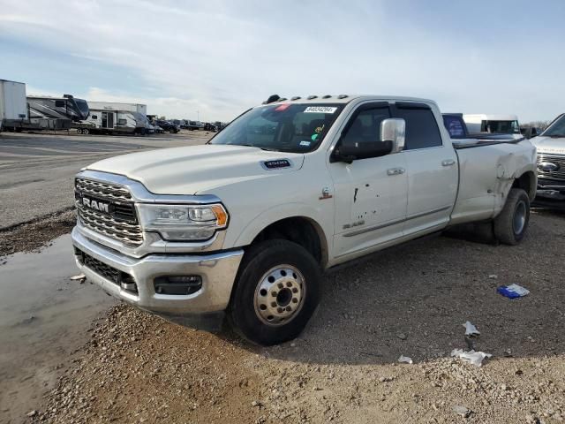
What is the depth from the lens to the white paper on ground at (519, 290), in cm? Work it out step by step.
Edge pixels: (507, 286), (528, 294)
Physical span parallel to the image plane ≈ 23.2 cm
Span in the image = √((528 - 507)² + (294 - 286)²) = 22 px
Focal length ≈ 460 px
Depth = focal length × physical span / span in the image = 460 × 23.2 / 22 = 485.1 cm
